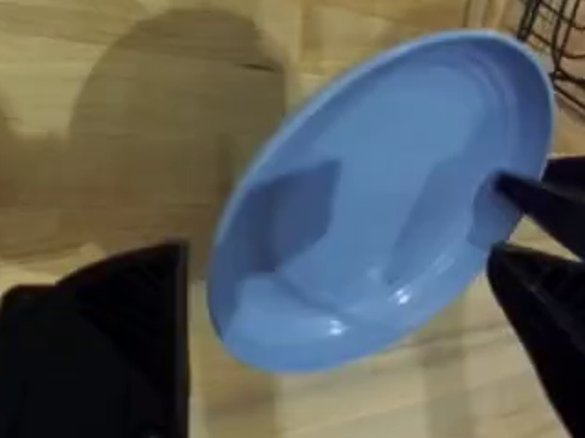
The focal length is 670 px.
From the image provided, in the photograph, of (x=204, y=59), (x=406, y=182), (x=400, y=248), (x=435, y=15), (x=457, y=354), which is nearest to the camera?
(x=406, y=182)

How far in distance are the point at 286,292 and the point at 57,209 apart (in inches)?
5.85

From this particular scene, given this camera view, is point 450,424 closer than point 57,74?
No

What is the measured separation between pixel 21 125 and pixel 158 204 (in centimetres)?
10.2

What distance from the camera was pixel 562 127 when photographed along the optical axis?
0.715 meters

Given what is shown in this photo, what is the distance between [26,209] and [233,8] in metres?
0.181

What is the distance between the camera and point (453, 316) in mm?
661

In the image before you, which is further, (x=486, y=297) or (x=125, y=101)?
(x=486, y=297)

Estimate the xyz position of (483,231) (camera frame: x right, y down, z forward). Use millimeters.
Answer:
(91, 6, 344)

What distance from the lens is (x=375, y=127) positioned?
281mm

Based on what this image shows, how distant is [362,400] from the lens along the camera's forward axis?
1.947 ft

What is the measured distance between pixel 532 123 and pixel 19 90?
0.824 feet

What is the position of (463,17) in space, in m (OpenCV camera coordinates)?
(0.137, -0.166, 0.576)

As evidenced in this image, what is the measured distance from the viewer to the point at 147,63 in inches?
15.23

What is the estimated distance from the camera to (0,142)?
33.6 centimetres

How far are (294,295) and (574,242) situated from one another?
0.123 metres

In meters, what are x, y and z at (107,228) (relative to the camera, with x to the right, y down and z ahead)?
(-0.111, 0.006, 0.391)

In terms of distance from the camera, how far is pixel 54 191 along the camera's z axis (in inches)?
14.29

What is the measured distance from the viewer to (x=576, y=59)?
706 millimetres

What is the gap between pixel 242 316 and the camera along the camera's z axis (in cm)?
28.8

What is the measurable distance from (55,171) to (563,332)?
28.0 cm

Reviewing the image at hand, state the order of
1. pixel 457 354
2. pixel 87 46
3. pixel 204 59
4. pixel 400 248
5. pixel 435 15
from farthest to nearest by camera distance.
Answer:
pixel 457 354 → pixel 435 15 → pixel 204 59 → pixel 87 46 → pixel 400 248

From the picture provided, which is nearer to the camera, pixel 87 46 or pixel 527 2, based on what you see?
pixel 87 46
